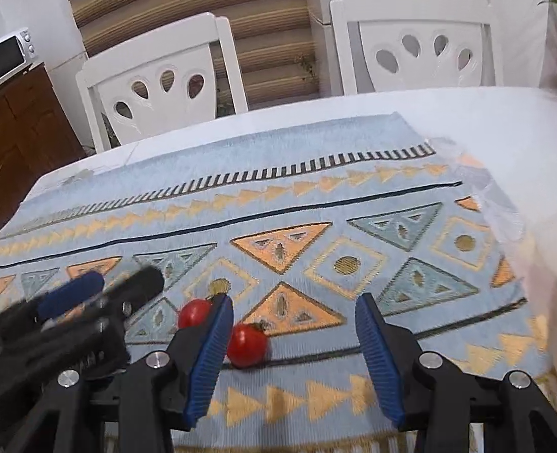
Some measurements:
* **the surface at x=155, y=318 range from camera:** 23.2 centimetres
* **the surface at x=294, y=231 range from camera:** 26.0 centimetres
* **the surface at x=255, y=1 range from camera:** 128.3 centimetres
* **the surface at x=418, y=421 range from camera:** 6.0 centimetres
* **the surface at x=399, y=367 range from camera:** 7.6 centimetres
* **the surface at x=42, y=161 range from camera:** 126.8 centimetres
